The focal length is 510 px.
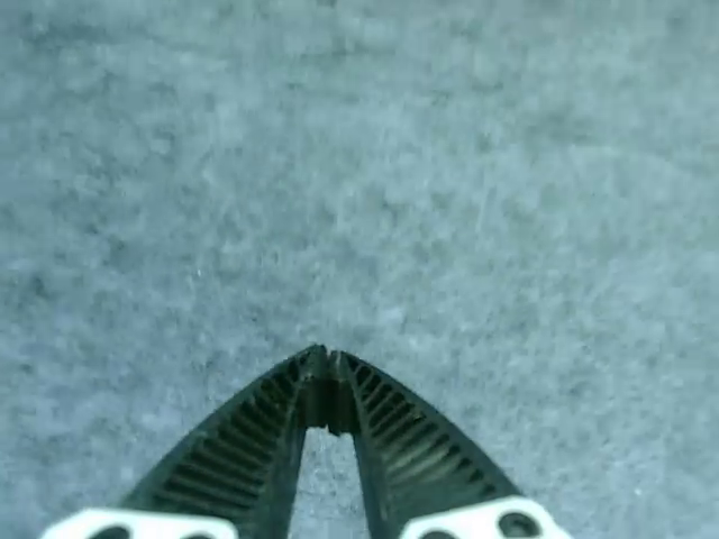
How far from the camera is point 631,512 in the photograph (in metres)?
0.17

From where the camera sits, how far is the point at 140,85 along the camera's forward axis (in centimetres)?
17.2

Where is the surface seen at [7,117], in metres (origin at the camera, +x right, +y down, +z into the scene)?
(-0.119, -0.050, 0.165)

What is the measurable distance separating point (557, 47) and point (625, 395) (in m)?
0.13

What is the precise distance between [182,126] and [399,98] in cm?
7.5

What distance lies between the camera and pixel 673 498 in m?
0.17

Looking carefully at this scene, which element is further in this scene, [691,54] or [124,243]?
[691,54]

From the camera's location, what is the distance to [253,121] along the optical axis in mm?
173

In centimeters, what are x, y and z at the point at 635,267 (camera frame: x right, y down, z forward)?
(9.2, -0.1, 17.8)

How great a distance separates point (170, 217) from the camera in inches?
6.47

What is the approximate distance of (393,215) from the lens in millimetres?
172

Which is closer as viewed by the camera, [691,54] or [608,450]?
[608,450]

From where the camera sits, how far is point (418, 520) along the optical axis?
0.255 feet

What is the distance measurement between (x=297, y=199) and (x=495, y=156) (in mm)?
72

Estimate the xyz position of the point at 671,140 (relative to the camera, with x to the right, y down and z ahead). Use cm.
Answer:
(11.1, -4.8, 18.8)

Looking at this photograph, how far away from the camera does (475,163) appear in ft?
0.58

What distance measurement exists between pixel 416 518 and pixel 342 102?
0.14 m

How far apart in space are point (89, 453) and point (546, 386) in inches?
5.67

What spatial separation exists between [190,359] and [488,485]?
0.347ft

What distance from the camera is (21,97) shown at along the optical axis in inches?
6.58
